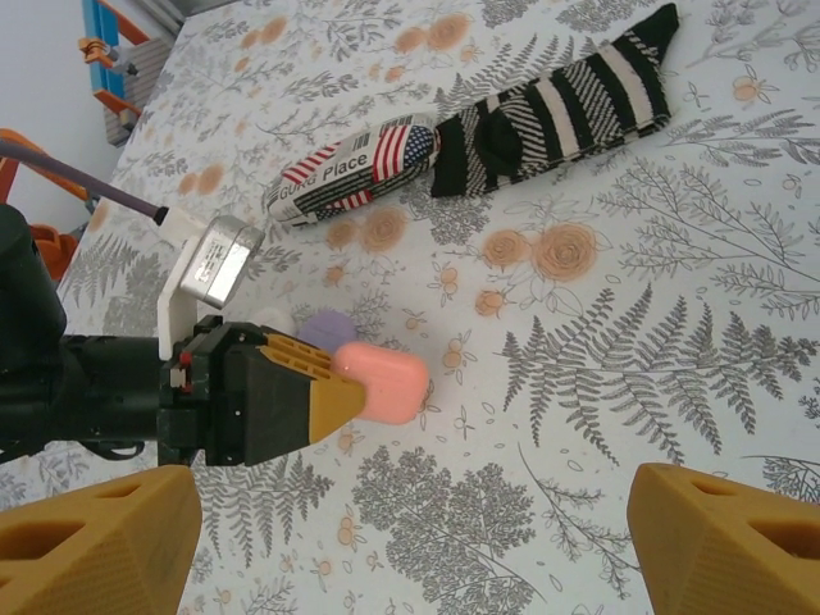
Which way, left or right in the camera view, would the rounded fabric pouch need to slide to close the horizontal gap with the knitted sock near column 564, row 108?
right
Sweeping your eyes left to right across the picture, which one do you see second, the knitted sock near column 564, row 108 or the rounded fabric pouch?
the knitted sock
